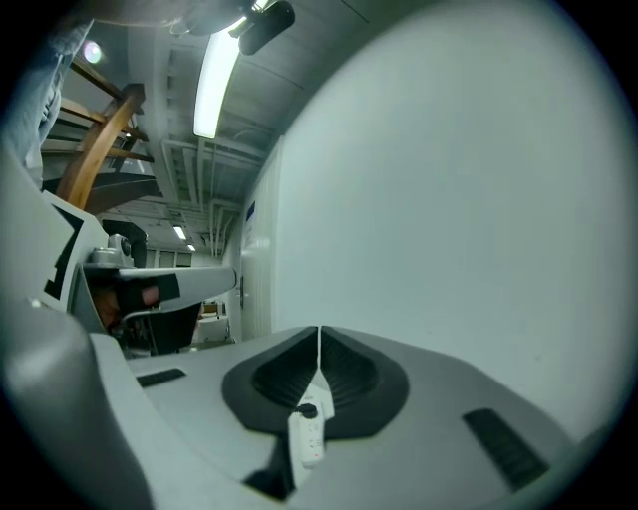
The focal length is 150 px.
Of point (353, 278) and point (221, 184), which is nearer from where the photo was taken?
point (353, 278)

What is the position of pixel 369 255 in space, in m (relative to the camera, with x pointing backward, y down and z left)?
(-0.331, 0.004, -0.109)

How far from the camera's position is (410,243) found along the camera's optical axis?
10.27 inches

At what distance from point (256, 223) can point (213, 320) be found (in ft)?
9.164

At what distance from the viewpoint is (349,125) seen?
15.70 inches

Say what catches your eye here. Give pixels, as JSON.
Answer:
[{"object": "power strip", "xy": [307, 437]}]

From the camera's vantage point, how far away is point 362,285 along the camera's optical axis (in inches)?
13.36

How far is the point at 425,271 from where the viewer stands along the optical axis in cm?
23.5

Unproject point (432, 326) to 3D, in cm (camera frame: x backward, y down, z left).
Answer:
(-21.2, 12.5, -19.2)

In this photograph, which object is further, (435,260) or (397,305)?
(397,305)

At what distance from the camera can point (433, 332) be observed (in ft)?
0.685

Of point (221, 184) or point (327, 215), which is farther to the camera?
point (221, 184)

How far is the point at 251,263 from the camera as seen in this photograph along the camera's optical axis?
1.107 m

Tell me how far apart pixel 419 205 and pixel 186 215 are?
3302 millimetres

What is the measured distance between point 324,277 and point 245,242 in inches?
46.04

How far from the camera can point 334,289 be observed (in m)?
0.409

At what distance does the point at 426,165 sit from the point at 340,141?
0.311 metres

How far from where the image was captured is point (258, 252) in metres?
0.983
